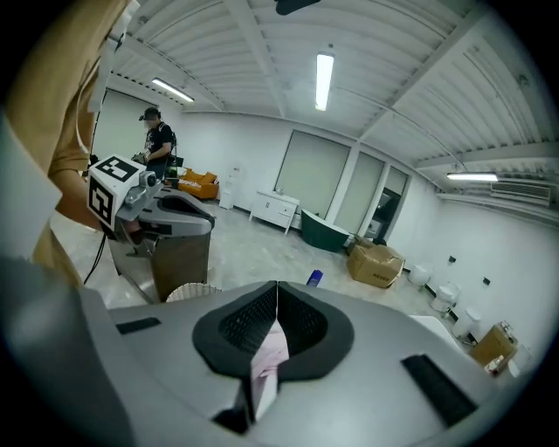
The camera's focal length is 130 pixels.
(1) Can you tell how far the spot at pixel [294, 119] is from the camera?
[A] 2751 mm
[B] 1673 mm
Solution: A
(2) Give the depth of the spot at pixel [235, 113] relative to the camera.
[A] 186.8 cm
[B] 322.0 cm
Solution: B
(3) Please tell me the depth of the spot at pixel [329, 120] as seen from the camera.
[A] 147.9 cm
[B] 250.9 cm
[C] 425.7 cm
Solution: B
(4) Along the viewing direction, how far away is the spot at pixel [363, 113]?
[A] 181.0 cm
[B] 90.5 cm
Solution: A
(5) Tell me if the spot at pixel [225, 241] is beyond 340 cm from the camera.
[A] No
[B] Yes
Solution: A
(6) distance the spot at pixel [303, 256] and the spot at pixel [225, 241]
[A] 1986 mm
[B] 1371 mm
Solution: B
